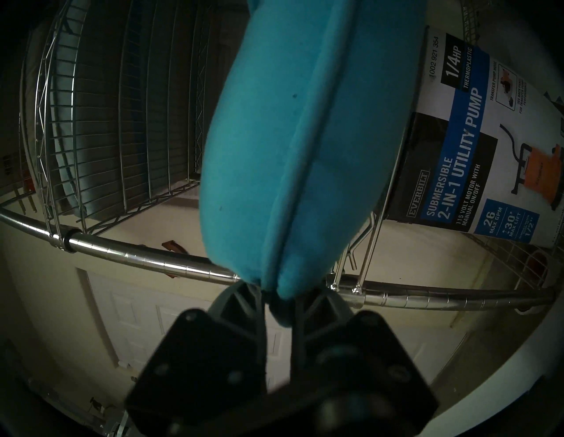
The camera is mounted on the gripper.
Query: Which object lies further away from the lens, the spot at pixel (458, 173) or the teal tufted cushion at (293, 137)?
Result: That's the spot at pixel (458, 173).
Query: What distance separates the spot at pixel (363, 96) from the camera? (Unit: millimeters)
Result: Around 68 mm.
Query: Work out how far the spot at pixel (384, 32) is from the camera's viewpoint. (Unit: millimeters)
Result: I'd estimate 61 mm.
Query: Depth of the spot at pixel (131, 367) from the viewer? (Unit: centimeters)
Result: 120.6 cm, roughly.
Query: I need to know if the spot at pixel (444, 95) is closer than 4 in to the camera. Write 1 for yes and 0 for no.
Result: 0
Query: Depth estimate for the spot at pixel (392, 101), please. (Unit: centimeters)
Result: It's roughly 7.2 cm from the lens.
